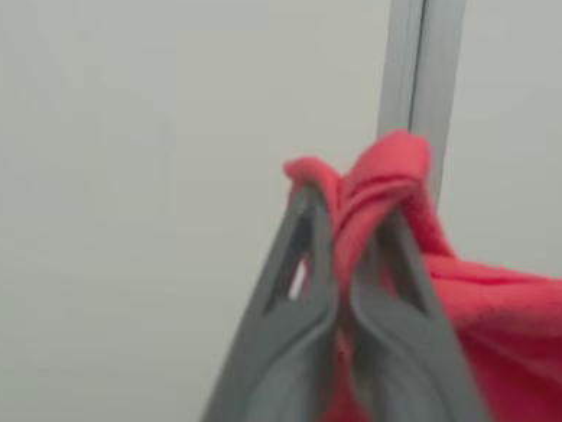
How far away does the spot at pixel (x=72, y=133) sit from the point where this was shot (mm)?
Roughly 630 millimetres.
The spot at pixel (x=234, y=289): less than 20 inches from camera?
No.
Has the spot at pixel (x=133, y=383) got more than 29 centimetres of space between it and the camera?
Yes.
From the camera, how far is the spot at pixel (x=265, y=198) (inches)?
Roughly 26.1 inches.
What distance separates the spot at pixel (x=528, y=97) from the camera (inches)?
Roughly 26.8 inches.
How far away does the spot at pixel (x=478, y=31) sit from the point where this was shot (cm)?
Roughly 66.2 centimetres.
